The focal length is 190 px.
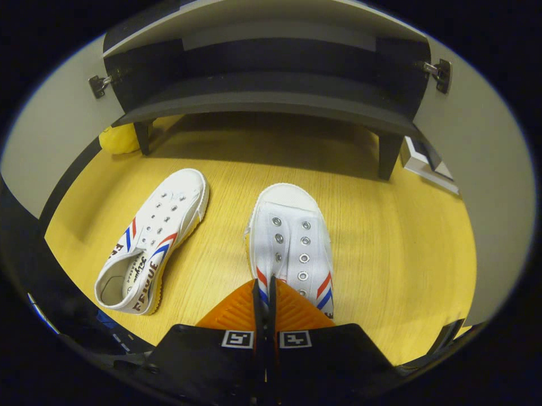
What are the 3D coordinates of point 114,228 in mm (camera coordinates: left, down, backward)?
(237, 42, -194)

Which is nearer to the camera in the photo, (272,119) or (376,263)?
(376,263)

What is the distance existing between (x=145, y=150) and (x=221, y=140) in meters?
0.156

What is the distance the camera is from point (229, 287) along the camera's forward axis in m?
0.161

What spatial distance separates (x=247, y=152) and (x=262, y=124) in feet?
0.341

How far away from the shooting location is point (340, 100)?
0.172 meters

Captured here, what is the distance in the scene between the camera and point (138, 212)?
17.0 cm

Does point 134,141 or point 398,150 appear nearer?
point 398,150

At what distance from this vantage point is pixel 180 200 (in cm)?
18.7

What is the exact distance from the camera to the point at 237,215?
0.212 meters

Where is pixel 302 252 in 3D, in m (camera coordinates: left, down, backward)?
(-0.028, 0.049, -0.149)

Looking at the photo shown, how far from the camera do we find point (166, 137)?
0.316 meters

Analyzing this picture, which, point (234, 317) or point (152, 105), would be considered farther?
point (152, 105)

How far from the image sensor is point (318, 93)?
7.28 inches

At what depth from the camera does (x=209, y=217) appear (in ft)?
0.689

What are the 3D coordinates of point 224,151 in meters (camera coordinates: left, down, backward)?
(0.077, -0.097, -0.280)

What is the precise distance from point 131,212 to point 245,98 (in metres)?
0.241

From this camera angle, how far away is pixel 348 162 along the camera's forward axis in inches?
10.55

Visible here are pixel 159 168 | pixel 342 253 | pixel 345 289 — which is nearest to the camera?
pixel 345 289

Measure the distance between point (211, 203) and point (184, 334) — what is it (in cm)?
18.6

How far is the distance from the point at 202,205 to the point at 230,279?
0.101 meters

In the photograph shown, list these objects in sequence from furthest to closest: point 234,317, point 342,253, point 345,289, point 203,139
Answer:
point 203,139 → point 342,253 → point 345,289 → point 234,317

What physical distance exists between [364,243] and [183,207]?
0.698 ft
